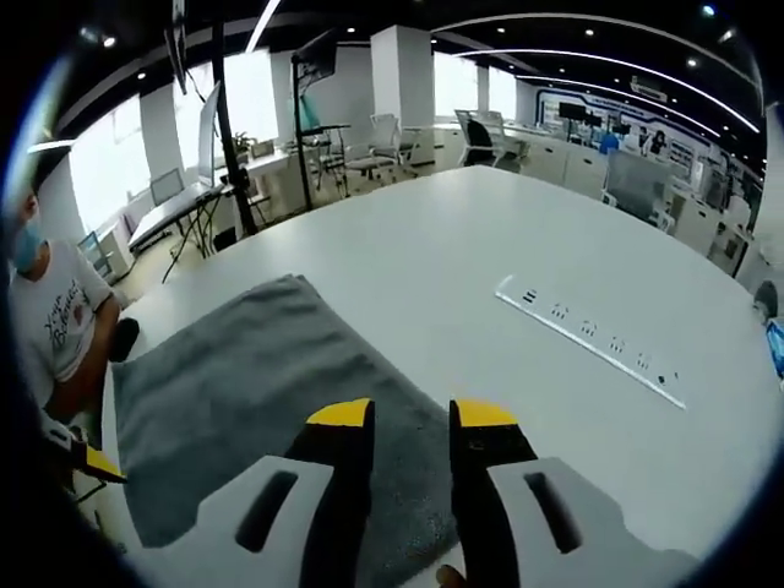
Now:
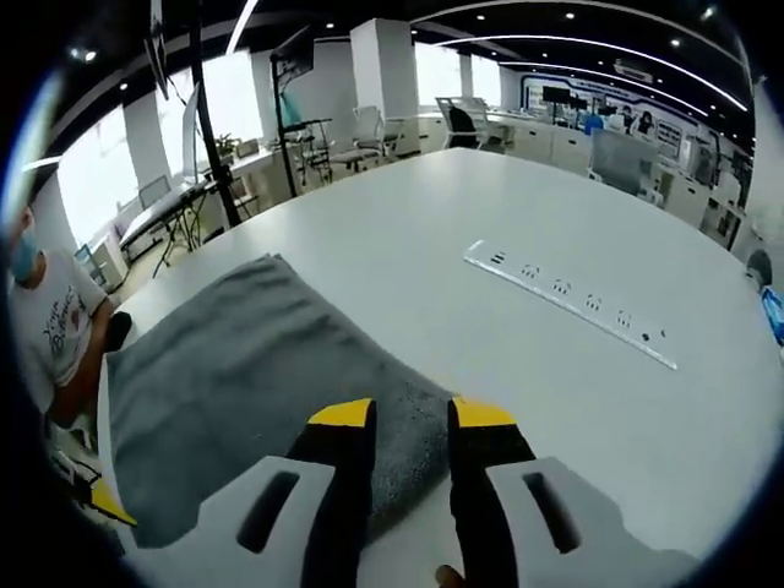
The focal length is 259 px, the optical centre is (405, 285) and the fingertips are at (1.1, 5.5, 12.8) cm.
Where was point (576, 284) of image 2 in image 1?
[601, 326]
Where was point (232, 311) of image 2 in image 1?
[251, 335]
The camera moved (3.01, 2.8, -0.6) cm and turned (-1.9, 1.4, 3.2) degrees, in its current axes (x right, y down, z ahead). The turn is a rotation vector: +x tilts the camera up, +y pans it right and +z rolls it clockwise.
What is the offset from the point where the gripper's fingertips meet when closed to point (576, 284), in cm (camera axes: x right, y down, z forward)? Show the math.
In image 1: (601, 326)
Lens distortion: too large to triangulate
Depth ~ 25.0 cm
Right of the camera ~ 19.6 cm
Down from the camera ~ -0.1 cm
Offset = (right, down, depth) - fingertips = (19.6, -0.1, 25.0) - (1.1, 5.5, 12.8) = (18.5, -5.6, 12.2) cm
Between the fingers? no
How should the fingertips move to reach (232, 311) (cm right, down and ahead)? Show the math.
In image 1: (251, 335)
Lens distortion: too large to triangulate
Depth ~ 26.1 cm
Right of the camera ~ -20.9 cm
Down from the camera ~ 3.2 cm
Offset = (right, down, depth) - fingertips = (-20.9, 3.2, 26.1) - (1.1, 5.5, 12.8) = (-22.0, -2.3, 13.3) cm
Between the fingers? no
